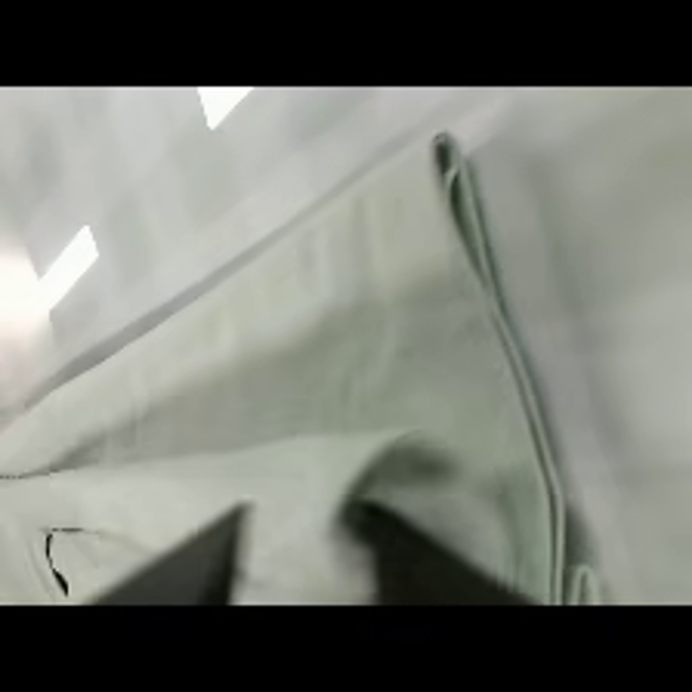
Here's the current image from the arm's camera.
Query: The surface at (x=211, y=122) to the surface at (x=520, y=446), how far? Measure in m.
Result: 0.172 m
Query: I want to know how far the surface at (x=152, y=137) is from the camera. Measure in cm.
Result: 31.4 cm
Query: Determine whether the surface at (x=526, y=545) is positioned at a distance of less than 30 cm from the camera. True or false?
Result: true
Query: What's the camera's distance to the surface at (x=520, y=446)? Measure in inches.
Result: 8.0 in
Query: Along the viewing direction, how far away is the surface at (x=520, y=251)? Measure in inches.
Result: 7.4 in
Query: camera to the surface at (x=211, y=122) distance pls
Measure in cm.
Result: 27.8 cm
